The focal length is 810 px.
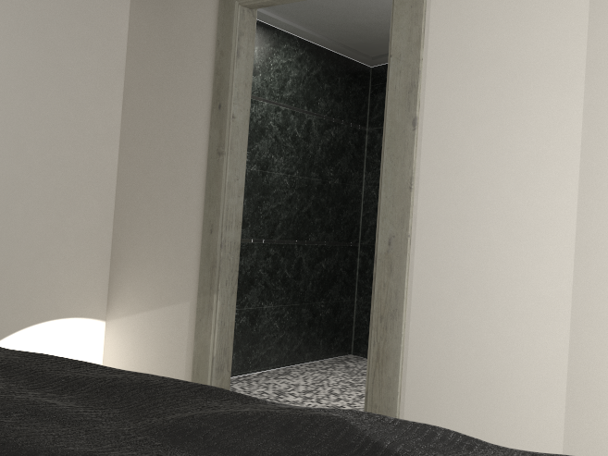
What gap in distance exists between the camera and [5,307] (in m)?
4.79

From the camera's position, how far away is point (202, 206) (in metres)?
4.75

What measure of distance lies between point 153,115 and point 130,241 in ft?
2.63

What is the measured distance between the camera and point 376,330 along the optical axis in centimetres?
377

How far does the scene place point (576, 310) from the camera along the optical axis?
3203mm

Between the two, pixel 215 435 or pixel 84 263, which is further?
pixel 84 263

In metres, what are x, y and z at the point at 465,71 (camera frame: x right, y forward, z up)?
(0.72, 3.53, 0.70)

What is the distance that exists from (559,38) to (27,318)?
11.1 feet

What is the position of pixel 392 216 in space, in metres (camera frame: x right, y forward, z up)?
(0.41, 3.73, 0.05)

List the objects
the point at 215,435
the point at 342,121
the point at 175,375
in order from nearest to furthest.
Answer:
the point at 215,435 → the point at 175,375 → the point at 342,121

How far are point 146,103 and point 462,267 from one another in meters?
2.55

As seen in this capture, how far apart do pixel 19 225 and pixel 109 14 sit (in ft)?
4.72

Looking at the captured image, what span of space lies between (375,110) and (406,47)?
13.2 feet

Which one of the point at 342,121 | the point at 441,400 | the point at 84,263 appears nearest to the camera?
the point at 441,400

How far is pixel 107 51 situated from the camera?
5253mm

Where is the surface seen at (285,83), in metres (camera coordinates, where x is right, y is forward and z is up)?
(-0.14, 6.75, 1.20)

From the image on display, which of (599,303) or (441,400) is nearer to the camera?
(599,303)

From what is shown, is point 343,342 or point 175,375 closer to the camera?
point 175,375

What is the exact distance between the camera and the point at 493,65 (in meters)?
3.45

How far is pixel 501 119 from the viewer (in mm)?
3425

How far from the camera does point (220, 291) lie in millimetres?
4605

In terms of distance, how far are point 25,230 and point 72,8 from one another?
4.43 feet

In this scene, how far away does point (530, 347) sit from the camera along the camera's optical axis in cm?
331
